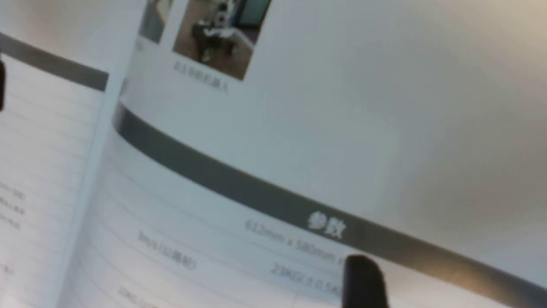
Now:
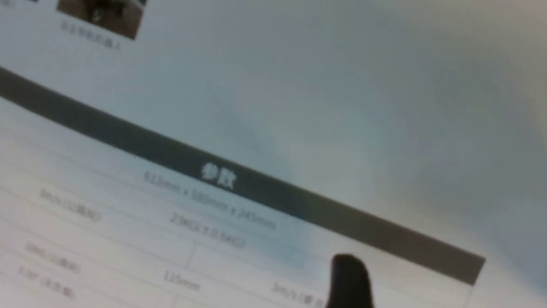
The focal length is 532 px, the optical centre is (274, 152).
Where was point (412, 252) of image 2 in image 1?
out of view
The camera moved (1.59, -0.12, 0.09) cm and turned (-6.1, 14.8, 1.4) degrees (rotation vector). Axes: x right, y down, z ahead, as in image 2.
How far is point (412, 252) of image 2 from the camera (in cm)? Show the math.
In image 1: out of view, so can't triangulate
Depth by eye ~ 13.8 cm
